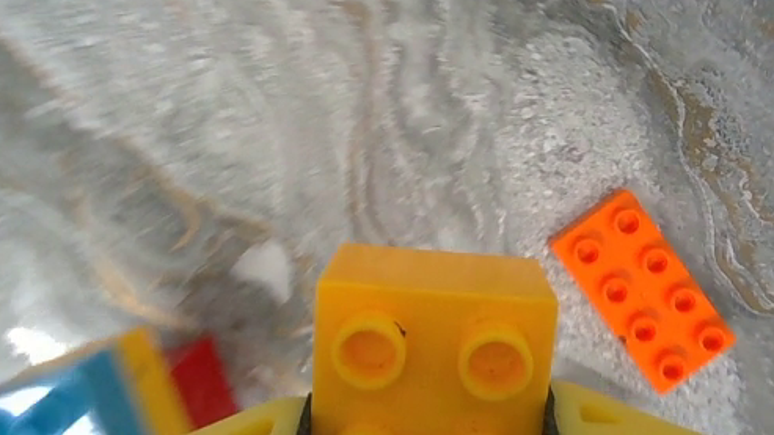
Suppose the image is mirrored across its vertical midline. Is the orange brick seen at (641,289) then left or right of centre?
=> left
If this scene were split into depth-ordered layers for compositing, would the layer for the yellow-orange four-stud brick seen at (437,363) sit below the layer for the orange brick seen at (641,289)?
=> no
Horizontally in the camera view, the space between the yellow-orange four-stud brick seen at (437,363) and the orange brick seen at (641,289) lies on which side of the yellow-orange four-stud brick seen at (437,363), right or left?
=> right
